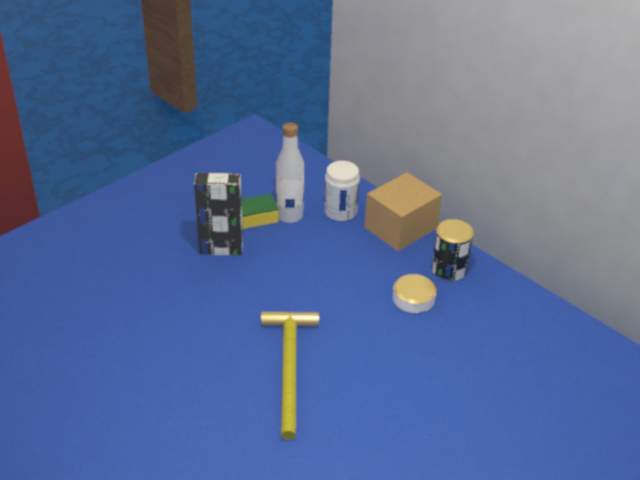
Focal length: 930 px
Give me the direct distance from the box near x=402, y=211 to the point at x=455, y=444. Approx. 54 cm
What's the camera depth reading for the sponge near x=259, y=211? Approx. 202 cm
What depth does the camera see the box near x=402, y=211 at? Approx. 195 cm
How much extra depth does the point at x=373, y=170 have over the can near x=414, y=293? Approx. 77 cm
i need the depth for the jar near x=341, y=191 Approx. 201 cm
